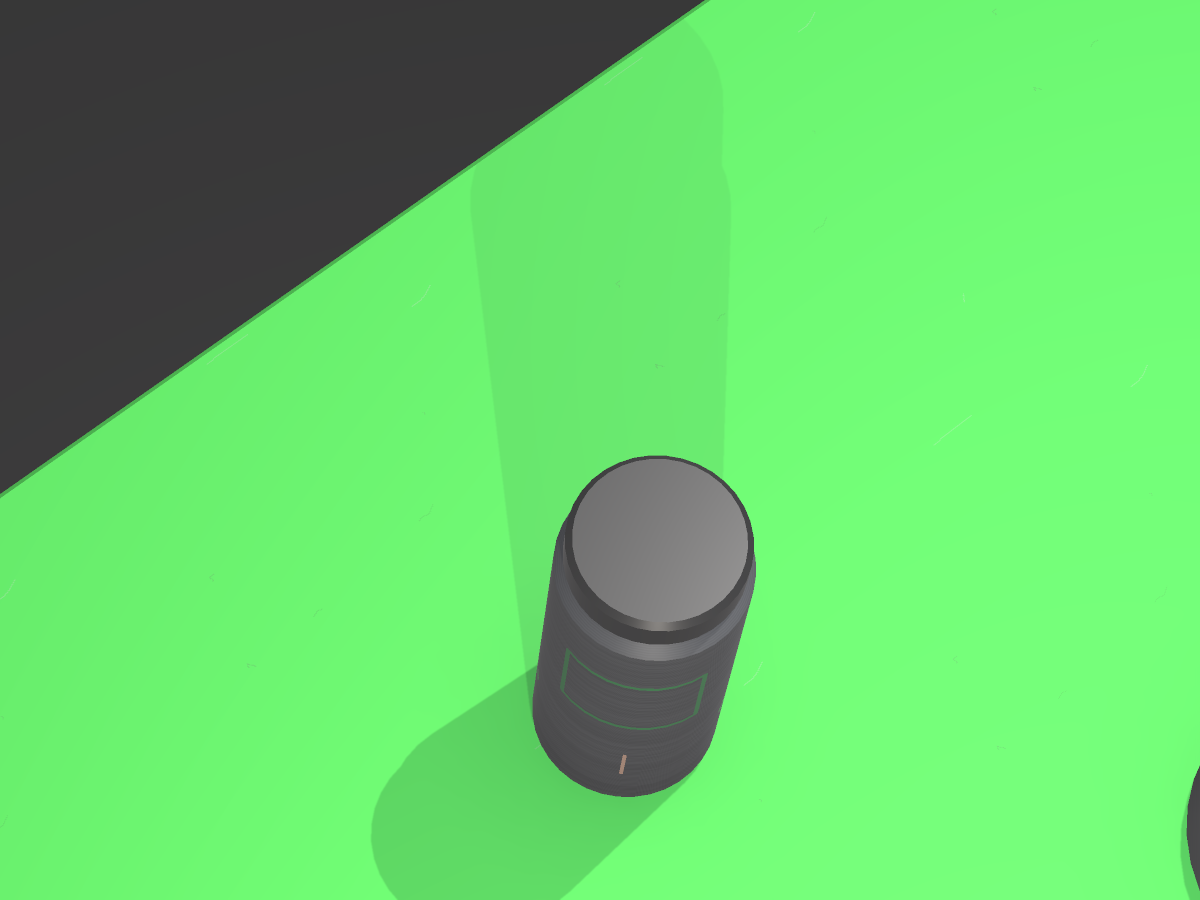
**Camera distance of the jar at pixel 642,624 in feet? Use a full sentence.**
The z-distance from the camera to the jar at pixel 642,624 is 3.8 ft.

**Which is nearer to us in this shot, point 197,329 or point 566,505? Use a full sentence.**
Checking point 197,329 against point 566,505, the one with less depth is point 566,505.

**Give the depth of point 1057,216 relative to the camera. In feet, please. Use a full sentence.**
Measured from the camera, point 1057,216 is 4.5 ft away.

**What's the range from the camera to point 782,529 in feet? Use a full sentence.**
Point 782,529 lies at roughly 4.4 ft from the camera.

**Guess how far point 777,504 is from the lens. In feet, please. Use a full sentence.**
Measured from the camera, point 777,504 is 4.4 ft away.

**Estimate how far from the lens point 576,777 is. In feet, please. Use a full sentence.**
From the lens, point 576,777 is about 4.2 ft away.

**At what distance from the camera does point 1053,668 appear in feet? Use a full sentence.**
The depth of point 1053,668 is 4.3 ft.

